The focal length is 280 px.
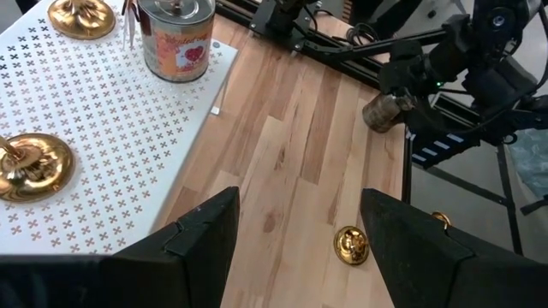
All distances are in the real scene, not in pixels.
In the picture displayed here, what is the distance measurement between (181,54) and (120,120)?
0.098m

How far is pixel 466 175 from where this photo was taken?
194.4 cm

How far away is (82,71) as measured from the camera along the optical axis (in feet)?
1.008

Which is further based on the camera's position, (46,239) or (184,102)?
(184,102)

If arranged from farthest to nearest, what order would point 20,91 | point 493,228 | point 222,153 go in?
point 493,228 > point 222,153 > point 20,91

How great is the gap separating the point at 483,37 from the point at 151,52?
0.426m

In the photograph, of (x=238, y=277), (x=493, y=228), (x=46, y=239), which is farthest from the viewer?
(x=493, y=228)

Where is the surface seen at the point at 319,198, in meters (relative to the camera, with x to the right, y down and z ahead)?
(0.081, 0.078, 0.514)

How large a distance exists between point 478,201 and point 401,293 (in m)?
2.259

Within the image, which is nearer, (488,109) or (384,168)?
(488,109)

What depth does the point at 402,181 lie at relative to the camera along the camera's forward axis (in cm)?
59.3

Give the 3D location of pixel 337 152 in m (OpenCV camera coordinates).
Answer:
(0.127, -0.008, 0.570)

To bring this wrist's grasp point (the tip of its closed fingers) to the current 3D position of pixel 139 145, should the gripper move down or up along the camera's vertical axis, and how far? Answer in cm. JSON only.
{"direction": "up", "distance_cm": 3.0}

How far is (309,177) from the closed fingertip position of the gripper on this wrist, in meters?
0.420

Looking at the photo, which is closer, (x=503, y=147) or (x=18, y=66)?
(x=18, y=66)

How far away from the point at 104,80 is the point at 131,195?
0.140 meters

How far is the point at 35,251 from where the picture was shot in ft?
0.754

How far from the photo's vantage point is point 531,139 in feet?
7.569

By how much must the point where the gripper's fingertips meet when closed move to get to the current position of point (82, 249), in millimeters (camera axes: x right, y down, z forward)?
(-179, 62, 131)

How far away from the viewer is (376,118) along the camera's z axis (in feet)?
1.981

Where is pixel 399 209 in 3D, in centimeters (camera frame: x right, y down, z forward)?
(3.7, 1.6, 8.3)

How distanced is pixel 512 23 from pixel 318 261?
428mm

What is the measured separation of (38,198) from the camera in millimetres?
243

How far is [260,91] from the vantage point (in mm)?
572

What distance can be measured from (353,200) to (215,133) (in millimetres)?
289

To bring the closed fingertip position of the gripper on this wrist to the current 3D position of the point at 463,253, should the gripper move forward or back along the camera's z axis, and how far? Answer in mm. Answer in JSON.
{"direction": "back", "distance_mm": 51}

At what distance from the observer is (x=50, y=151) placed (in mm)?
255
